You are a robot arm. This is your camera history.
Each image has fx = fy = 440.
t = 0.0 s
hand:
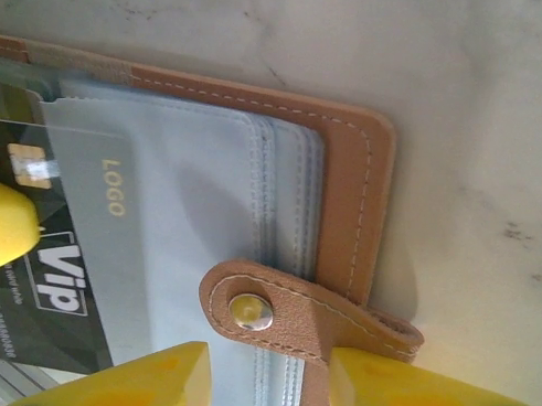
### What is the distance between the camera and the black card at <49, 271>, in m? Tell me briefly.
Close to 0.118 meters.

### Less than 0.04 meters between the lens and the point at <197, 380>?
nope

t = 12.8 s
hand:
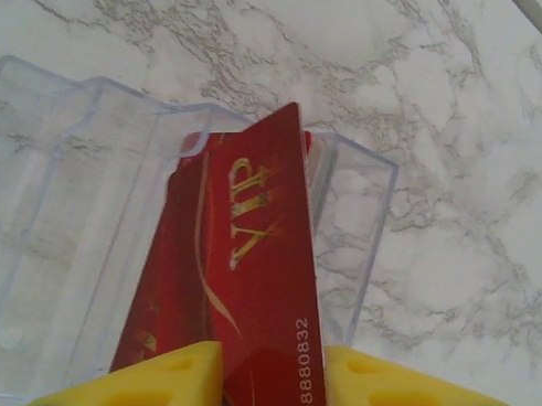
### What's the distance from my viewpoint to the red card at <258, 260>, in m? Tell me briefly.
0.102 meters from the camera.

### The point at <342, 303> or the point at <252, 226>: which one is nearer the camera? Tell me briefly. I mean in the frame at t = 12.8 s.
Closer: the point at <252, 226>

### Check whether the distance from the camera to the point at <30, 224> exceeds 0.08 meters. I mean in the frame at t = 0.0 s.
yep

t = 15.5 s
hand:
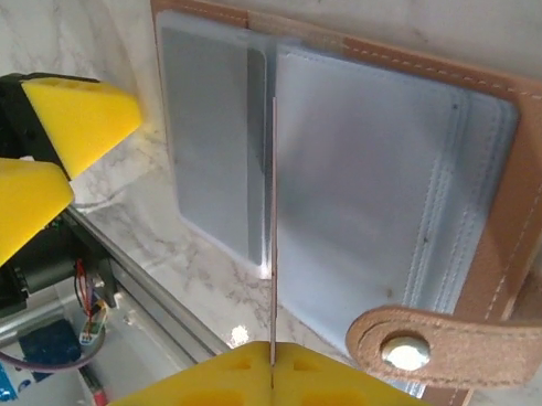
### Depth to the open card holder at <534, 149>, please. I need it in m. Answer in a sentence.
It's roughly 0.085 meters from the lens.

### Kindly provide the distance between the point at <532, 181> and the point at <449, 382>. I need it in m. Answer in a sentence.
I'd say 0.045 meters.

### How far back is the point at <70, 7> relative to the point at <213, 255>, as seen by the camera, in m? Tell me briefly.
About 0.039 meters.

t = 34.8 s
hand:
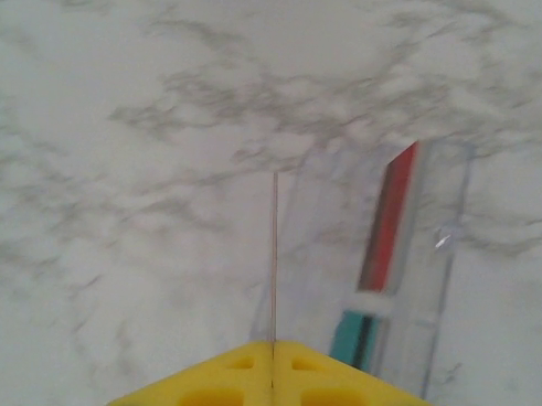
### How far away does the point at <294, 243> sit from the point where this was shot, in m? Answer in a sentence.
It's about 0.332 meters away.

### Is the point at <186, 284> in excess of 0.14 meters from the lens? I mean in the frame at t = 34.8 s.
yep

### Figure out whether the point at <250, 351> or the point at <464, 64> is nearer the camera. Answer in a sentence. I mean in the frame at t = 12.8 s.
The point at <250, 351> is the nearer one.

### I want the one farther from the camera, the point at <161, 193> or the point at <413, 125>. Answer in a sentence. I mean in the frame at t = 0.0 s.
The point at <161, 193> is deeper.

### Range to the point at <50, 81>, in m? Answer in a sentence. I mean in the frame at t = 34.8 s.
That's 0.387 meters.

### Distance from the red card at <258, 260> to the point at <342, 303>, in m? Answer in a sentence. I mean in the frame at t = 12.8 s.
It comes to 0.153 meters.

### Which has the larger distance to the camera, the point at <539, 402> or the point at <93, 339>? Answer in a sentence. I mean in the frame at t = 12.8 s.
The farther one is the point at <539, 402>.

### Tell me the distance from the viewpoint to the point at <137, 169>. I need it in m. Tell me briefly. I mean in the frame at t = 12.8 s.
Roughly 0.177 meters from the viewpoint.

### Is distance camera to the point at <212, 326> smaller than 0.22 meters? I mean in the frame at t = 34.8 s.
nope

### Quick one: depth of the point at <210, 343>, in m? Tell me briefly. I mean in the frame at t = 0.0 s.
Depth: 0.108 meters.

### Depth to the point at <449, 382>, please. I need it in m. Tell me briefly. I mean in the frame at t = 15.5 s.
About 0.090 meters from the camera.

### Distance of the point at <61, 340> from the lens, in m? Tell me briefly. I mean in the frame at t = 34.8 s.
Approximately 0.331 meters.

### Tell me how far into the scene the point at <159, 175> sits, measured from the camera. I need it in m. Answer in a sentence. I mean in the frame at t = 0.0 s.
It's 0.093 meters away.

